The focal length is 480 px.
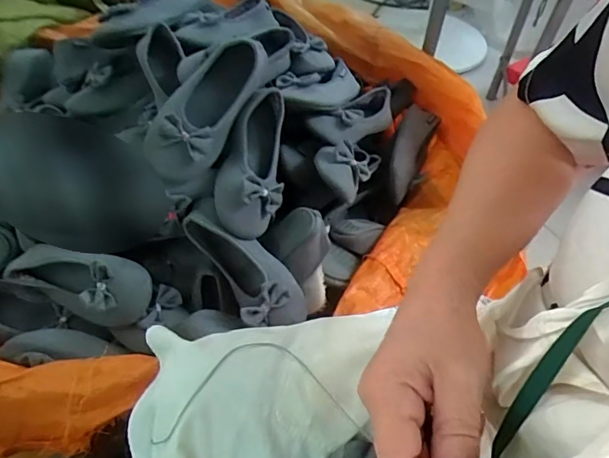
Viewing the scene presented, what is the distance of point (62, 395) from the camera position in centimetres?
57.8

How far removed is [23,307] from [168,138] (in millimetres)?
378

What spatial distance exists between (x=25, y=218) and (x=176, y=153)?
0.360m

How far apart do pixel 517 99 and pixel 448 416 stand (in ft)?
0.789

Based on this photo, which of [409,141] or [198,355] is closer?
[198,355]

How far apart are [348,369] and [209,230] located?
0.358 meters

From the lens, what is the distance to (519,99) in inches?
14.14

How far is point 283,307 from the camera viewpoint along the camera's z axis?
2.180 feet

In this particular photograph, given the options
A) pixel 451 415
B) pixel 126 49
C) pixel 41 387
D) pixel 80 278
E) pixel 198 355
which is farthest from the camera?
pixel 126 49

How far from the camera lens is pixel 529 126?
0.343 meters

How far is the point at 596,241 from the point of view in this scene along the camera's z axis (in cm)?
21.7

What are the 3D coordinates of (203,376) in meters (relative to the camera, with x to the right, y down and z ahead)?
(-0.080, 0.117, 0.378)

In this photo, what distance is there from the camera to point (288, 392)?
14.60 inches

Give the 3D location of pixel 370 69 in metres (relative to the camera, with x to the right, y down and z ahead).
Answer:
(0.172, -0.412, 1.233)

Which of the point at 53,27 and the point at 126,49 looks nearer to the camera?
the point at 126,49

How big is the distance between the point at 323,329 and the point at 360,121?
1.709 feet

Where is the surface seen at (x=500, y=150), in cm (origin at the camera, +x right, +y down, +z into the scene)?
(13.8, -5.5, 33.7)

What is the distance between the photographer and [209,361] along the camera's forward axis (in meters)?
0.386

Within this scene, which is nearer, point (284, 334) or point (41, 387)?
point (284, 334)

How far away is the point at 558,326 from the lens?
0.720ft

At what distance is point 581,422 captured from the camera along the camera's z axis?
21.9 centimetres

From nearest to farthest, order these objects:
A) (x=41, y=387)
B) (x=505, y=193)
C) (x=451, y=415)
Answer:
(x=451, y=415) < (x=505, y=193) < (x=41, y=387)

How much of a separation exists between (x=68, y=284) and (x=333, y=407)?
21.62 inches
